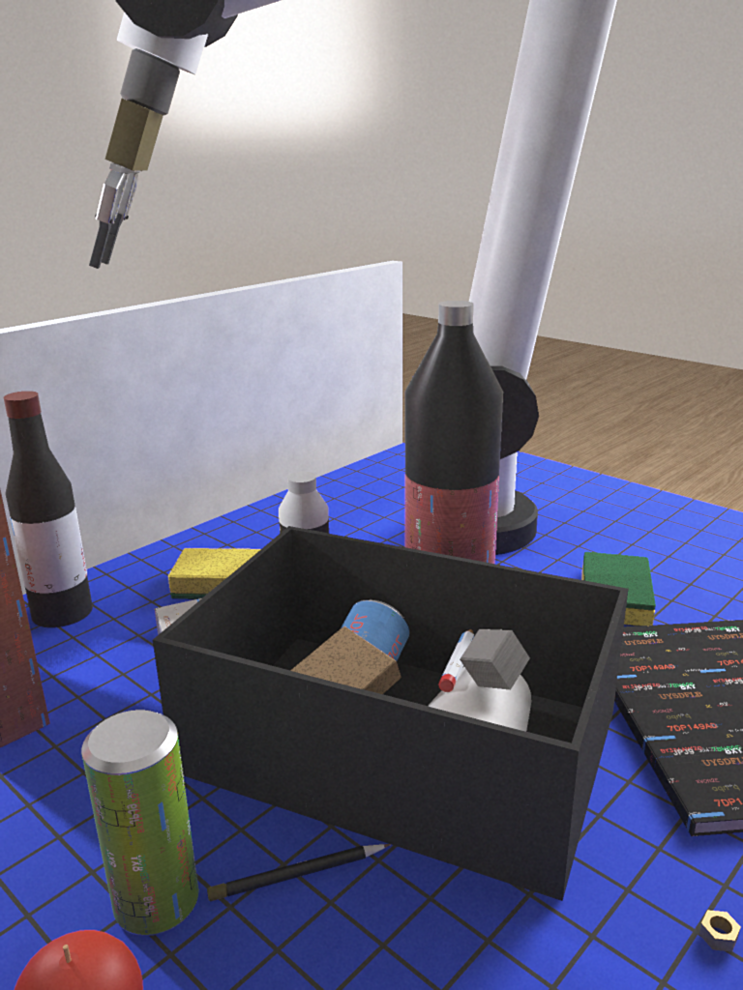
the bottle @ (453, 444) depth value: 28 inches
camera range to the can @ (142, 820): 18 inches
foreground pick, the point at (520, 579) vs the pen @ (291, 871): The pen @ (291, 871)
depth at the cube @ (494, 658): 22 inches
sensor-to-point at (401, 668) distance: 30 inches
nearer to lens (the point at (730, 464) / the point at (312, 971)): The point at (312, 971)
